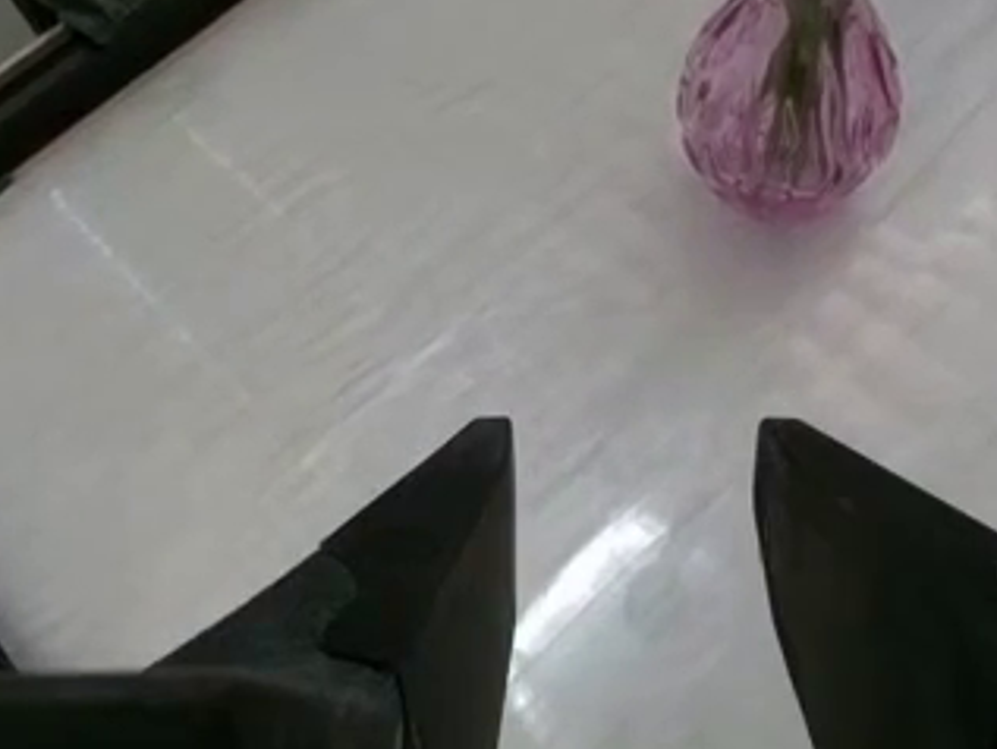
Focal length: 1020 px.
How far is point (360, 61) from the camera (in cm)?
34.9
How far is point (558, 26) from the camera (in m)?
0.347
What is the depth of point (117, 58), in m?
0.346
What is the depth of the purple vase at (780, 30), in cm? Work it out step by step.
Real size ≈ 4.6 cm
Opposite edges: (703, 27), (885, 35)
Apparent size = sqrt((885 - 703)^2 + (35 - 27)^2) = 182 px
Distance from the camera = focal length * real size / apparent size = 1020 * 4.6 / 182 = 25.8 cm
